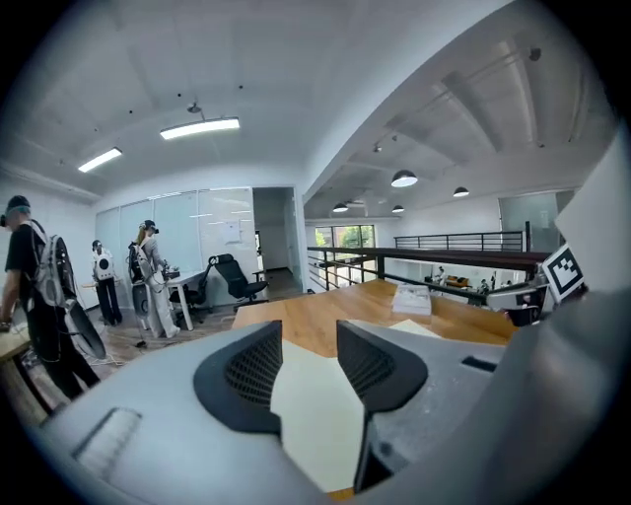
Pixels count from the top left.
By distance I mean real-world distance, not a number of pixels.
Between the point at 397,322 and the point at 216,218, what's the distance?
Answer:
~3.16 m
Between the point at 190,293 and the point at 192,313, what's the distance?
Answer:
~0.41 m
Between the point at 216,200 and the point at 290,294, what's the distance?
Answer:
~2.52 m
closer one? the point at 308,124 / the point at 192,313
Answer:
The point at 192,313
